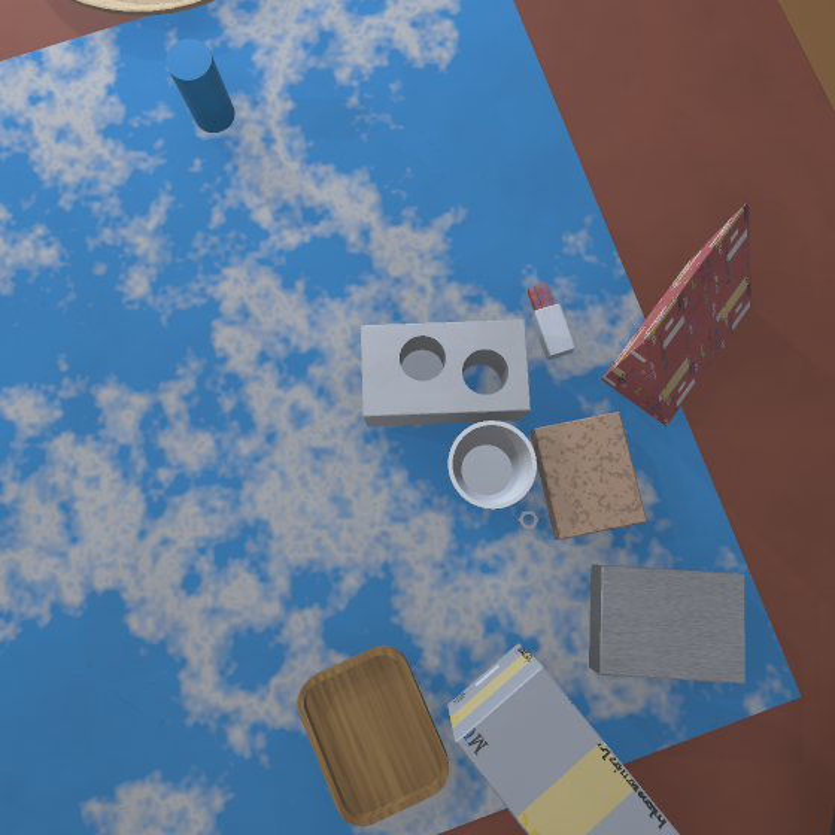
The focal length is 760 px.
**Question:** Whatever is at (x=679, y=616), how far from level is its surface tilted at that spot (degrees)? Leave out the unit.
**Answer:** 0

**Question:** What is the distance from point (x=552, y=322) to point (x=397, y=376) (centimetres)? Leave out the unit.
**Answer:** 9.7

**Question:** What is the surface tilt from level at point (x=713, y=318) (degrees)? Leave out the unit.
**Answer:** 61

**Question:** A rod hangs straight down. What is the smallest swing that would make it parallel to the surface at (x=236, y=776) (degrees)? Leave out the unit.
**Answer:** 90

